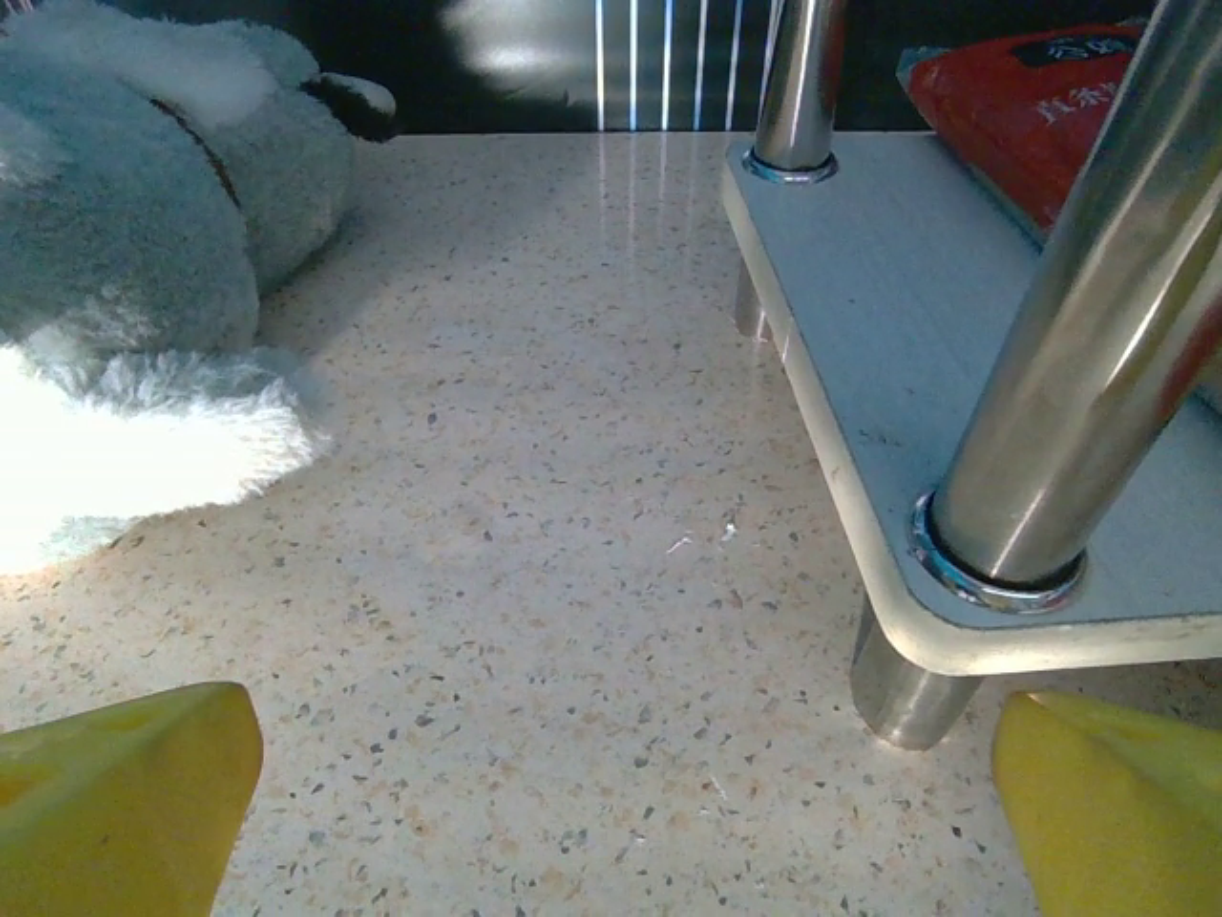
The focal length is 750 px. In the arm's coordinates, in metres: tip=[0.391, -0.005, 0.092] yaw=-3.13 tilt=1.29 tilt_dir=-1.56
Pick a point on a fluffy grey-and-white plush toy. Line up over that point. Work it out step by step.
Fluffy grey-and-white plush toy: at (136, 287)
Spot straight below the gripper: below the picture
Offset right in the picture ≈ -0.119 m
Offset up in the picture ≈ 0.112 m
Picture right, in the arm's axes = (cos(yaw), sin(yaw)) = (cos(-3.13), sin(-3.13)) = (-1.000, -0.012)
Picture up, in the arm's axes = (-sin(yaw), cos(yaw)) = (0.012, -1.000)
Move = offset right × picture right + offset up × picture up = -0.119 × (-1.000, -0.012) + 0.112 × (0.012, -1.000) = (0.120, -0.111) m
New position = tip + move = (0.391, -0.005) + (0.120, -0.111) = (0.511, -0.116) m
Distance to move = √(0.120² + (-0.111)²) = 0.163 m
Lined up before the move (within 0.02 m)? 0.163 ≥ 0.02, so no
